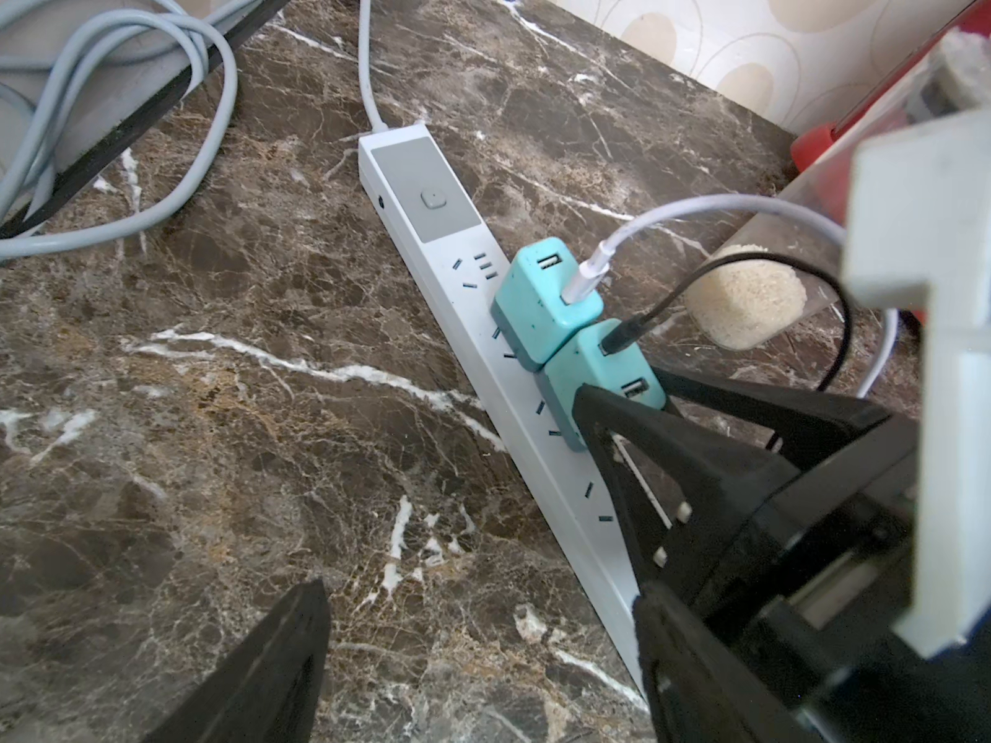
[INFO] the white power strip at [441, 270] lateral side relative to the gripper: left
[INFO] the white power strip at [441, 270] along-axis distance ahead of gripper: 6.1 in
